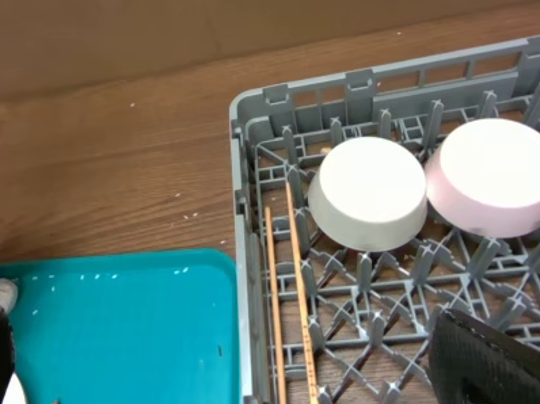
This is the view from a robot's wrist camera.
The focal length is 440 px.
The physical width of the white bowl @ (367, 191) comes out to 10.8 cm.
